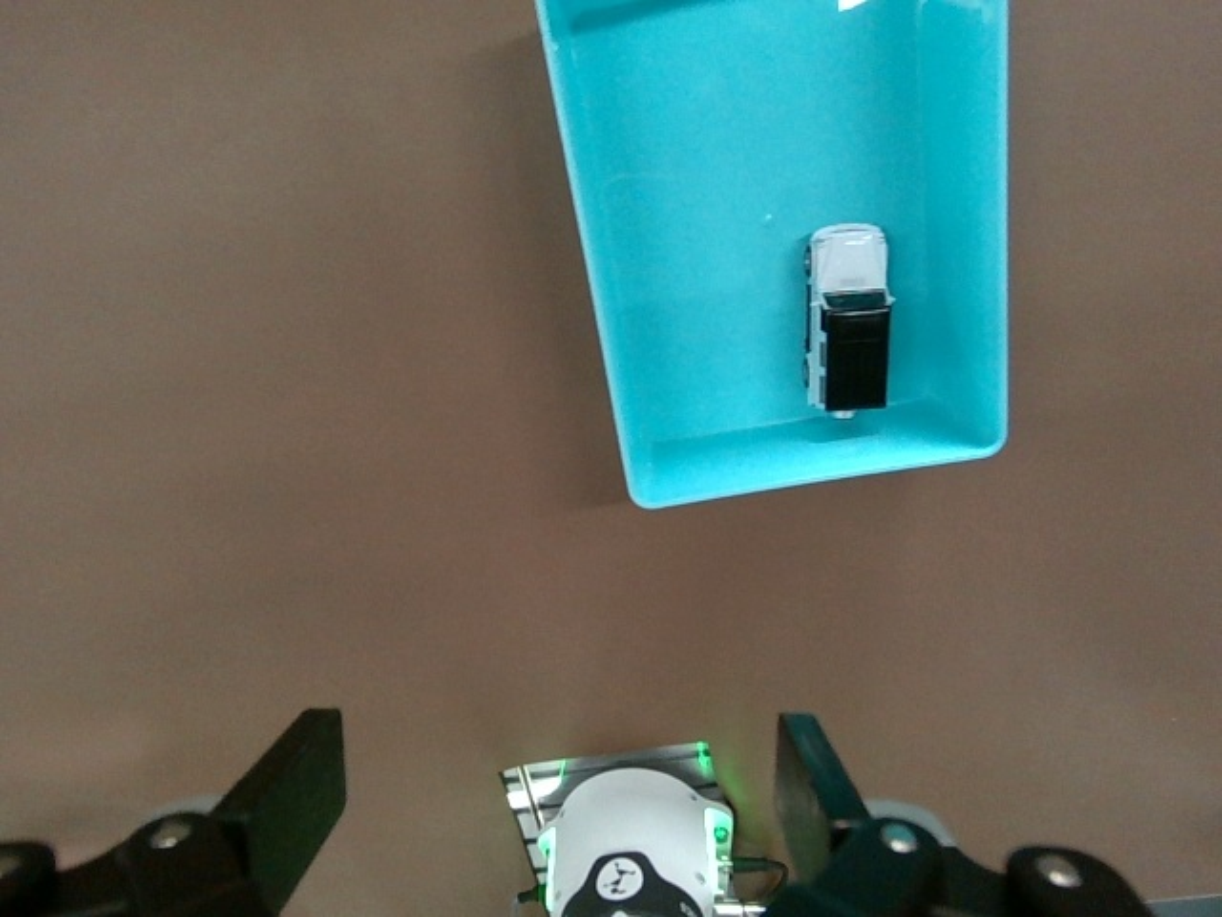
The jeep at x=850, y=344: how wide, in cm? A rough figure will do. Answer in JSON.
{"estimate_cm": 5}

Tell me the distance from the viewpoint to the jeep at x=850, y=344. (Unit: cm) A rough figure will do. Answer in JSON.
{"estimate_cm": 50}

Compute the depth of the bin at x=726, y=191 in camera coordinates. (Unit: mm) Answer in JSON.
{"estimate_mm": 513}

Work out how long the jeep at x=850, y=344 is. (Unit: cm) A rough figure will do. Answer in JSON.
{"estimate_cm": 13}

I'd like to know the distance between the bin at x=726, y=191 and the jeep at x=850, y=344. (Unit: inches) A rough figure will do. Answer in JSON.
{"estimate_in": 5}

